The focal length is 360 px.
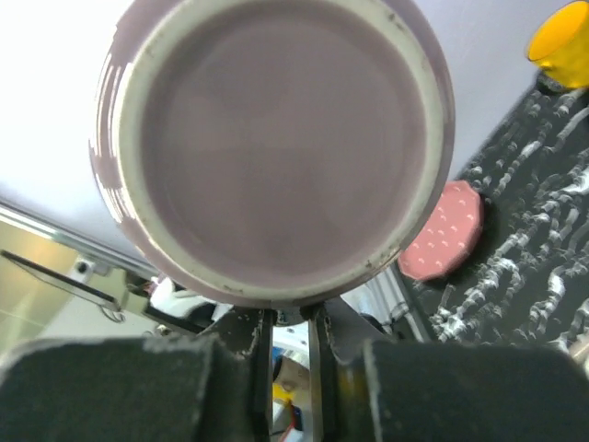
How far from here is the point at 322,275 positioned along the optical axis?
0.307 ft

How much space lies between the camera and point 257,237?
0.295 feet

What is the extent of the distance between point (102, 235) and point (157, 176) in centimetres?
80.4

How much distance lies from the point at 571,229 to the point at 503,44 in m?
0.37

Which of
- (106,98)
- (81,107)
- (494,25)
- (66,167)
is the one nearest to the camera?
(106,98)

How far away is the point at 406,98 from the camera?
81mm

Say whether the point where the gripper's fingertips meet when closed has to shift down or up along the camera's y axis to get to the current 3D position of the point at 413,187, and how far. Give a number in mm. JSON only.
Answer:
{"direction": "up", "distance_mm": 29}

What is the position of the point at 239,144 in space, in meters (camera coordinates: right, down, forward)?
(-0.013, -0.018, 0.082)

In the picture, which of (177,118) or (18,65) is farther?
(18,65)

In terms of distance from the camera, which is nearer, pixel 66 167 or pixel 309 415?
pixel 66 167

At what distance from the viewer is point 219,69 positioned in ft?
0.25

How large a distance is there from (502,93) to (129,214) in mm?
753

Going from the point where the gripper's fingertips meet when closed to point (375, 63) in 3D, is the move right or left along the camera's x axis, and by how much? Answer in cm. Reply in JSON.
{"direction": "right", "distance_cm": 1.9}

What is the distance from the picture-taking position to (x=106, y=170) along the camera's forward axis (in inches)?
3.17

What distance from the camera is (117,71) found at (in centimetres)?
7.2

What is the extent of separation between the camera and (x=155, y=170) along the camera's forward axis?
0.268ft

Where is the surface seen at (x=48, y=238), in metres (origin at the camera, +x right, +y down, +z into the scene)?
(-0.538, 0.028, 0.768)

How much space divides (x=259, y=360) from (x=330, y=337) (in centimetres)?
1.7

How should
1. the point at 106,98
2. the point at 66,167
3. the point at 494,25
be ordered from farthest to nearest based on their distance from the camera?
the point at 66,167
the point at 494,25
the point at 106,98

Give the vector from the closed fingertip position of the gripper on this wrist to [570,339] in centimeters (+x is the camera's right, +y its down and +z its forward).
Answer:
(29.5, 10.4, 23.5)

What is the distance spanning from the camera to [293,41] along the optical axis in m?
0.07

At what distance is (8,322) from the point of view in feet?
7.69

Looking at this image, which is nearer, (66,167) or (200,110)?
(200,110)

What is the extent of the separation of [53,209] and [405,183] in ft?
2.81

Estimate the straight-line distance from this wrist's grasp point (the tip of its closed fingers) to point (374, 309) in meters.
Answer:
0.63

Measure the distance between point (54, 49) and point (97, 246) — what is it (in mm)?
389

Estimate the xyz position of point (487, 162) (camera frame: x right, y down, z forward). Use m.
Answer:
(0.336, -0.111, 0.636)
